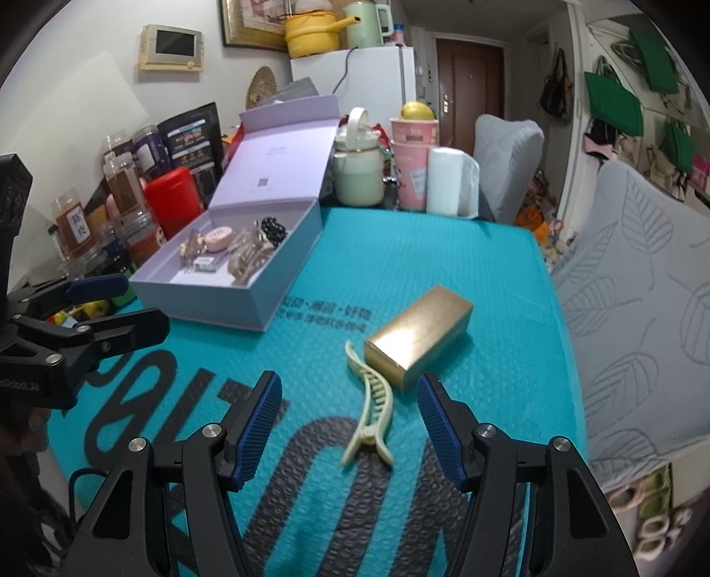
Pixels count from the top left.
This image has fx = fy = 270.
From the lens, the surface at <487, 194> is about 57 cm away.
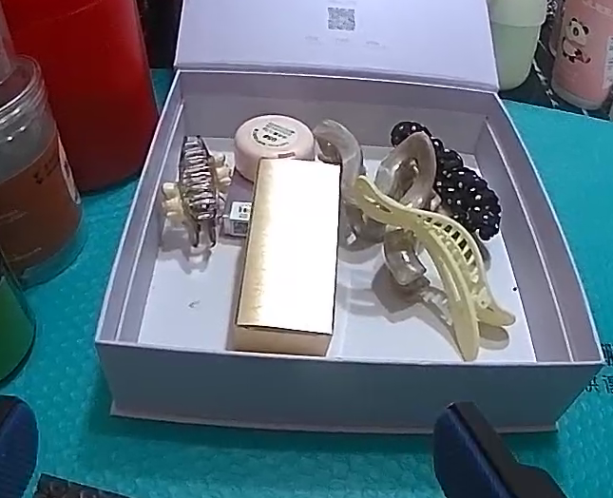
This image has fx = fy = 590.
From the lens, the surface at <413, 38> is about 38 cm away.
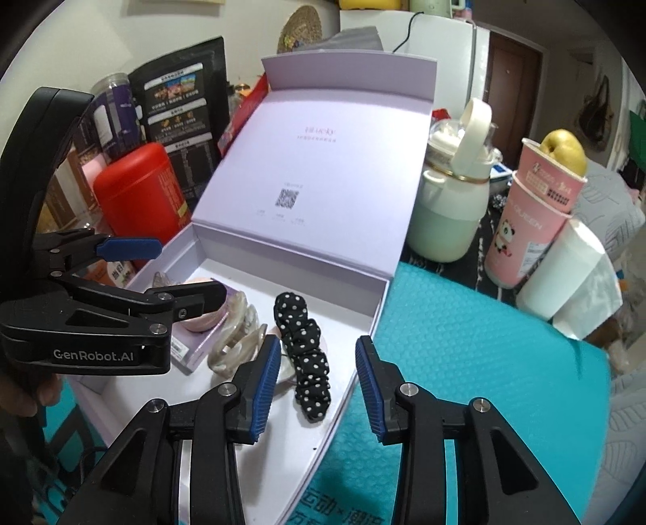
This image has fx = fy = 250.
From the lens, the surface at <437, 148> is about 20 cm away.
